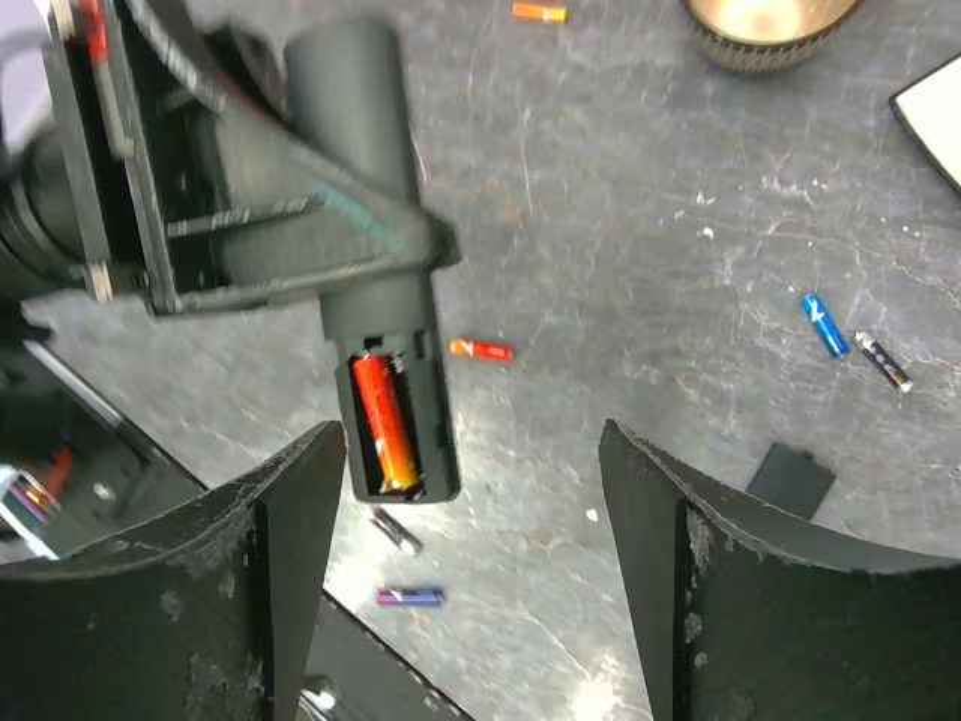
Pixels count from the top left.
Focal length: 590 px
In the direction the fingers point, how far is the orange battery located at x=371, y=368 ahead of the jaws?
approximately 34mm
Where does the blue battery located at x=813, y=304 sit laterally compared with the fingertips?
213mm right
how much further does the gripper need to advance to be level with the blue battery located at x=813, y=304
approximately 174mm
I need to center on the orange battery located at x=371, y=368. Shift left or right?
left
